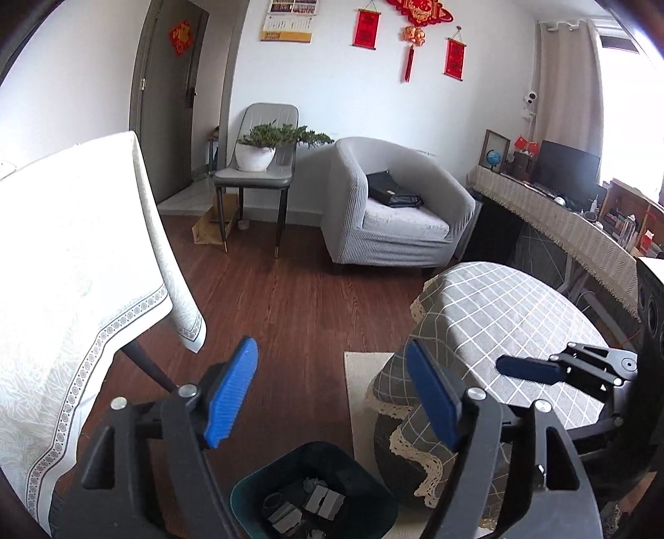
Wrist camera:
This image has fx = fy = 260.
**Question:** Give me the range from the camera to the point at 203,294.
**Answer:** Somewhere near 104.2 cm.

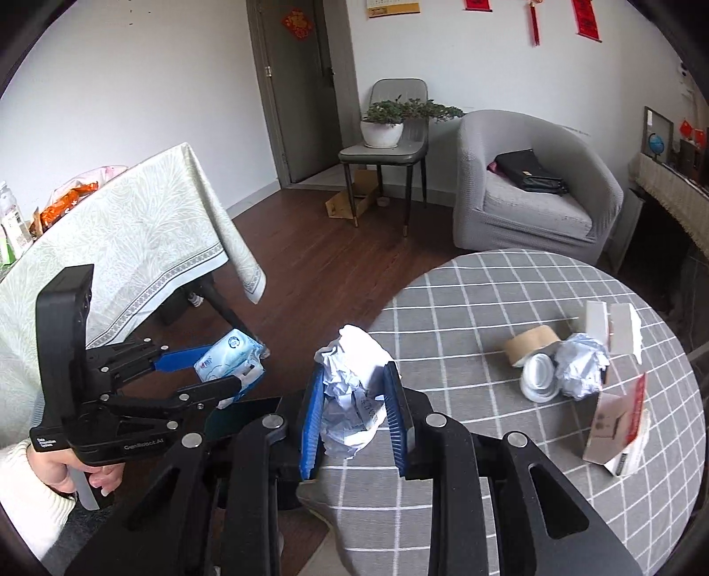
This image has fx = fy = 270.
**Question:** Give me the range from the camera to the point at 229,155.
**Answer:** Somewhere near 169.3 cm.

